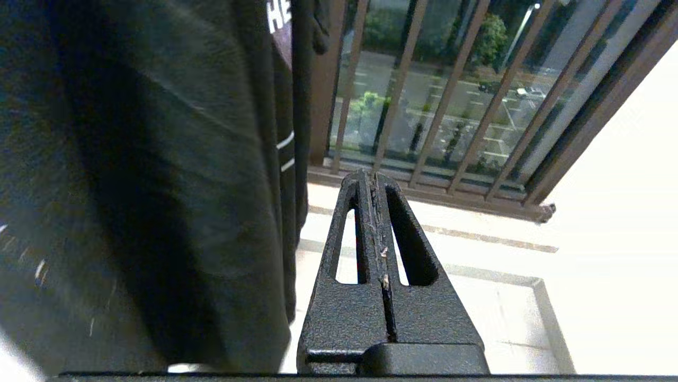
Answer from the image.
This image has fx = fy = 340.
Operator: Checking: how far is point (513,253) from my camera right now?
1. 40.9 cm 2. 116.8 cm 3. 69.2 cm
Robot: 2. 116.8 cm
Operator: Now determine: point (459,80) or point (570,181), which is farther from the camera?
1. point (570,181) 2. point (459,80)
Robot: 1. point (570,181)
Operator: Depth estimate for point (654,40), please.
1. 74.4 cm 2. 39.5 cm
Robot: 1. 74.4 cm
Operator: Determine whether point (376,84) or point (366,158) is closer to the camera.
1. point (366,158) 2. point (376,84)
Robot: 2. point (376,84)
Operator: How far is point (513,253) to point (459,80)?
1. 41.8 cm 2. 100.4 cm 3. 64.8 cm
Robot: 3. 64.8 cm
